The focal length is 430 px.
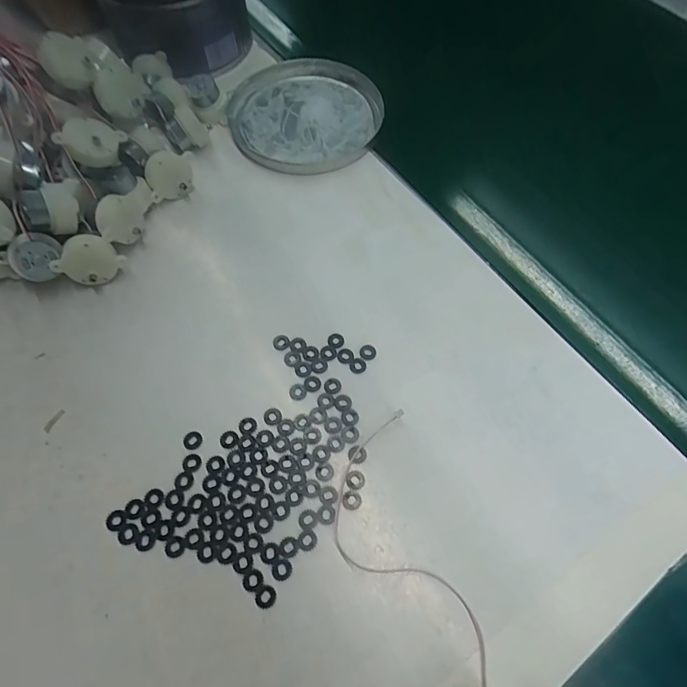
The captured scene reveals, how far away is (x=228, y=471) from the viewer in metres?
0.248

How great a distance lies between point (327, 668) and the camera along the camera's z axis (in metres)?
0.209

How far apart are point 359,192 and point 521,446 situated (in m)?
0.219

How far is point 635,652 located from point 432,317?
20.7 centimetres

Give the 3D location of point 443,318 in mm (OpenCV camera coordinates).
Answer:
(68, -17, 293)

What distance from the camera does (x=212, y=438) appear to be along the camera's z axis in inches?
10.03

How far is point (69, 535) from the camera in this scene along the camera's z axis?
0.759 feet

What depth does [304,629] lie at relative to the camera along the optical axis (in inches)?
8.46

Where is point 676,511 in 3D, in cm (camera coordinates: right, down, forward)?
(18.7, 9.4, 24.2)

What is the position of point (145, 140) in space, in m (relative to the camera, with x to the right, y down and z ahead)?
(-0.146, -0.150, 0.319)

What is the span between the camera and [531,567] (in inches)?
8.96

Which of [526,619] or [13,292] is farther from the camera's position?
[13,292]

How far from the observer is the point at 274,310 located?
30.6 cm

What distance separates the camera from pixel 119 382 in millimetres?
274

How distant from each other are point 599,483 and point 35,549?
311 millimetres

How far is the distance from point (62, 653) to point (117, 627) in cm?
2.6

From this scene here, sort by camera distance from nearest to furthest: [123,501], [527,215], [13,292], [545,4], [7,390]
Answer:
1. [123,501]
2. [7,390]
3. [13,292]
4. [545,4]
5. [527,215]

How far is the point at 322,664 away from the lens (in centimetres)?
20.9

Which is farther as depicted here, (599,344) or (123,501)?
(599,344)

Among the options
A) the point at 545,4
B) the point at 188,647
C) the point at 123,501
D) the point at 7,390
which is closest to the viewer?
the point at 188,647

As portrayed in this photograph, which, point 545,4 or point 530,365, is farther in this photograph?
point 545,4

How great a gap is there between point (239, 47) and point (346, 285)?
29.1cm

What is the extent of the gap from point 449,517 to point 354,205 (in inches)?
9.01
